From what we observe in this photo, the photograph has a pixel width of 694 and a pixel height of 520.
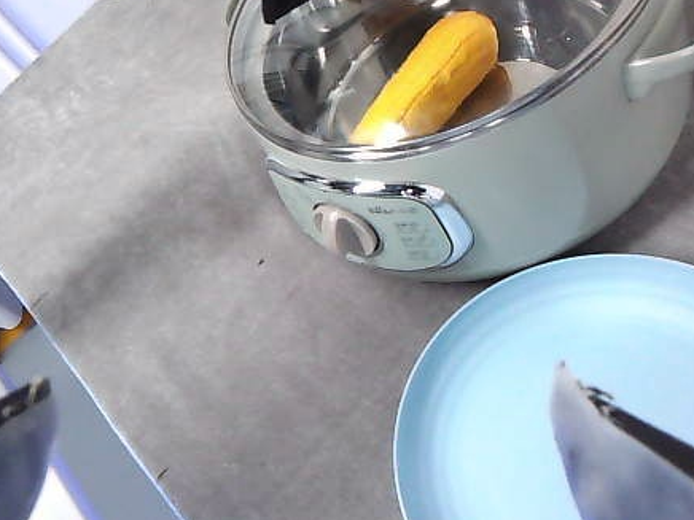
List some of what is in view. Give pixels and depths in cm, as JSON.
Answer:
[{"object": "corn", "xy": [435, 78], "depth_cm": 42.5}, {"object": "plate", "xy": [513, 422], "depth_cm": 37.9}, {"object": "steamer", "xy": [567, 182], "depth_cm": 35.7}]

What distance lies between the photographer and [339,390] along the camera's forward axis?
1.424 ft

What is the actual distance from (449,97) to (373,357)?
0.164m

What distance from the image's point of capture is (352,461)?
40.6 cm

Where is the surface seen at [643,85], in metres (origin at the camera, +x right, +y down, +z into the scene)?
(0.134, -0.079, 0.333)

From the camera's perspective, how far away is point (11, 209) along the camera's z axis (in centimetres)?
67.1

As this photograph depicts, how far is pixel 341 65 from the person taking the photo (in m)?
0.490

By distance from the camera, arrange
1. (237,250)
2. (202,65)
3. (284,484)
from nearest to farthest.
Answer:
(284,484)
(237,250)
(202,65)

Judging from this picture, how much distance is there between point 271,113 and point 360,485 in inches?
8.37

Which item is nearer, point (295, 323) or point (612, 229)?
point (612, 229)

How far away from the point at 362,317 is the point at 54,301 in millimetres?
276

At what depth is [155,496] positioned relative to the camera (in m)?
0.448

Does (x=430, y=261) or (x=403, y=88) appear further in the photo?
(x=403, y=88)

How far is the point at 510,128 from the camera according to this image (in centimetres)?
32.2

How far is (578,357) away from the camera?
0.384 m

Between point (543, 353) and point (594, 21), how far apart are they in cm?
20.3

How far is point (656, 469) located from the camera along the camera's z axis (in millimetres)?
104

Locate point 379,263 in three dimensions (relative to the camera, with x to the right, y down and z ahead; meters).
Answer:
(0.018, 0.002, 0.401)
